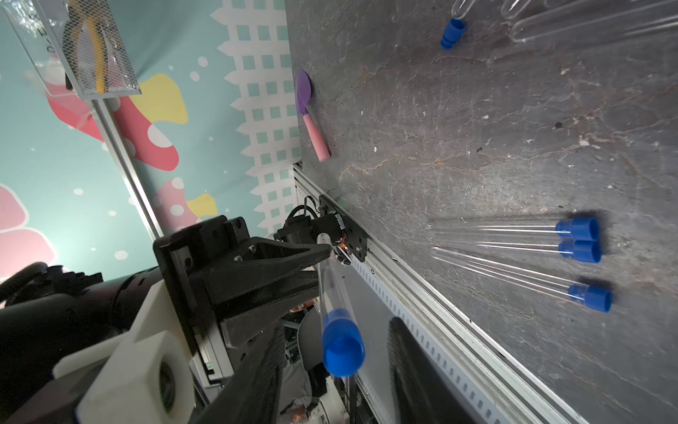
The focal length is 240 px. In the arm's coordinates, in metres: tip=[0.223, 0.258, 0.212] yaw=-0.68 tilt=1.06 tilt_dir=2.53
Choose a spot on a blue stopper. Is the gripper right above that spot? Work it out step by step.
Blue stopper: at (455, 27)
Where the gripper would land: (335, 341)
Error right in the picture: about -0.126 m (as if seen from straight overhead; perspective puts the point's pixel right of the landing spot)
Error up in the picture: about 0.114 m
Picture right, in the arm's axes = (cos(yaw), sin(yaw)) = (cos(-0.68), sin(-0.68)) = (0.778, -0.629)
Picture up, in the arm's axes = (-sin(yaw), cos(yaw)) = (0.629, 0.778)
Move = error right * picture right + error up * picture up = -0.126 * (0.778, -0.629) + 0.114 * (0.629, 0.778) = (-0.026, 0.168) m
Target = tip + move = (0.223, 0.258) + (-0.026, 0.168) = (0.197, 0.426) m
Length of the move = sqrt((-0.026)^2 + 0.168^2) = 0.170 m
Lined up (within 0.02 m)? 0.170 >= 0.02, so no
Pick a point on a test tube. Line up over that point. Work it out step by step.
Test tube: at (559, 287)
Where the gripper would land: (335, 341)
Error right in the picture: about 0.017 m
Error up in the picture: about -0.067 m (as if seen from straight overhead; perspective puts the point's pixel above the landing spot)
Picture right, in the arm's axes = (cos(yaw), sin(yaw)) = (cos(-0.68), sin(-0.68)) = (0.778, -0.629)
Picture up, in the arm's axes = (-sin(yaw), cos(yaw)) = (0.629, 0.778)
Move = error right * picture right + error up * picture up = 0.017 * (0.778, -0.629) + (-0.067) * (0.629, 0.778) = (-0.029, -0.063) m
Target = tip + move = (0.223, 0.258) + (-0.029, -0.063) = (0.194, 0.195) m
Length of the move = sqrt((-0.029)^2 + (-0.063)^2) = 0.069 m
Lined up to begin with (within 0.02 m)? 0.069 >= 0.02, so no
